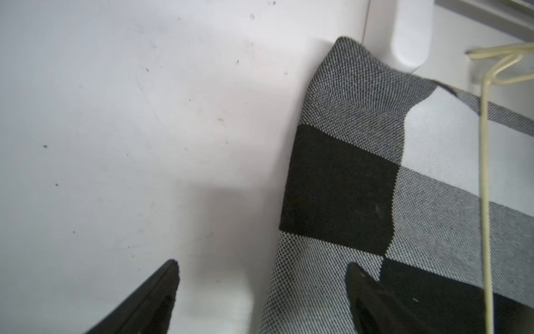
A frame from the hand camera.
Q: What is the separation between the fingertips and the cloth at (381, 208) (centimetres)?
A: roughly 10.4 centimetres
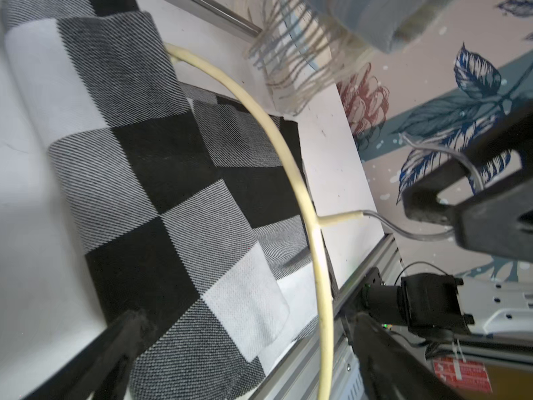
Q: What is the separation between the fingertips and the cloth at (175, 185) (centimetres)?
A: roughly 13.8 centimetres
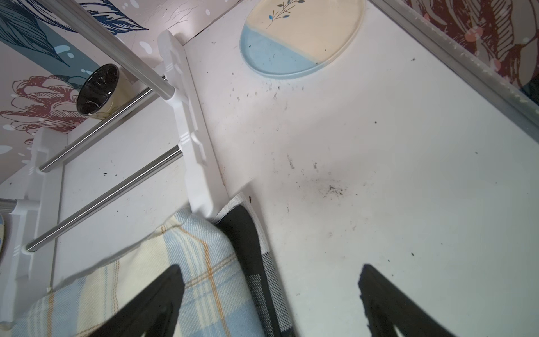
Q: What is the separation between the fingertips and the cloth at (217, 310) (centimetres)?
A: roughly 15.4 centimetres
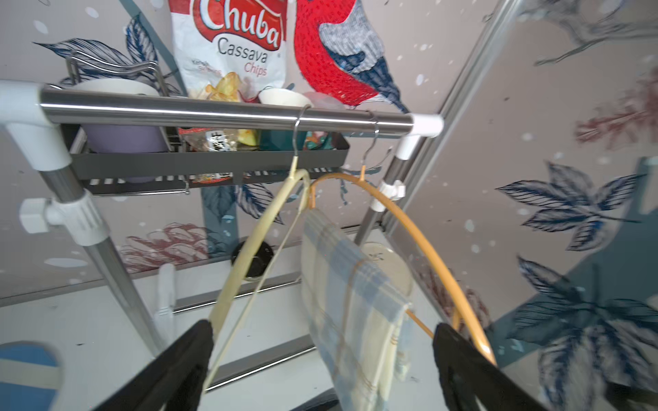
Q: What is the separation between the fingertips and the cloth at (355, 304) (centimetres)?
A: roughly 23.8 centimetres
